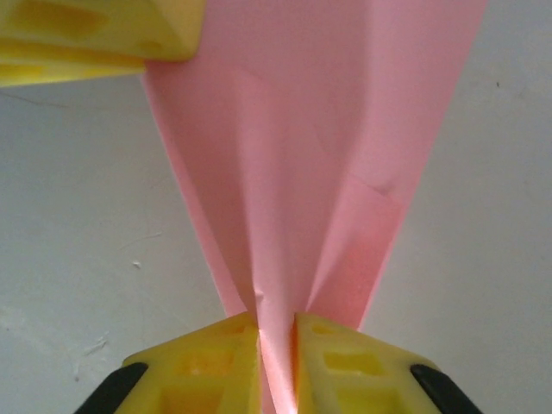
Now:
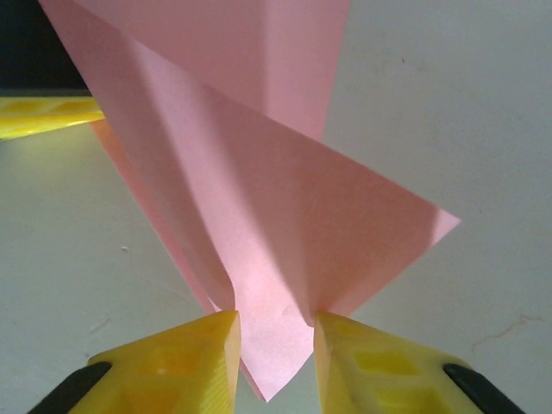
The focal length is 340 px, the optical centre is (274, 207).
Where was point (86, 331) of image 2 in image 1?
[81, 352]
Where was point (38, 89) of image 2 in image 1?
moved
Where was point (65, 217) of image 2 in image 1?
[80, 220]
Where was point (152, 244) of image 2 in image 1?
[168, 264]
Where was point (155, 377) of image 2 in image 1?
on the gripper
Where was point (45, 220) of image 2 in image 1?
[58, 220]
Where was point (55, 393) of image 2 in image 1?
on the gripper
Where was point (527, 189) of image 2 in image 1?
out of view
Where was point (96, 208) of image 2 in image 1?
[113, 214]
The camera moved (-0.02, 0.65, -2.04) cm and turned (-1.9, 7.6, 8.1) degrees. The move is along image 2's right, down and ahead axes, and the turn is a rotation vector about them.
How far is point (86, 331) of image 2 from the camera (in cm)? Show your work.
In image 1: (81, 352)
Lens distortion: small
Without the rotation = (81, 352) rotated by (1.9, -7.6, -8.1) degrees = (44, 381)
Shift in y = 381 - 331 = 50 px
Pixels from centre = 381 - 207 = 174 px
Depth = (focal length * move down - pixels from centre * move ahead) / shift = (340 * 0.65 - 174 * (-2.04)) / 50 = (221 - (-354.96)) / 50 = 575.96 / 50 = 11.5 cm
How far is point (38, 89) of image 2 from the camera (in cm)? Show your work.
In image 1: it moved, so can't triangulate
Depth by eye ≈ 6.5 cm
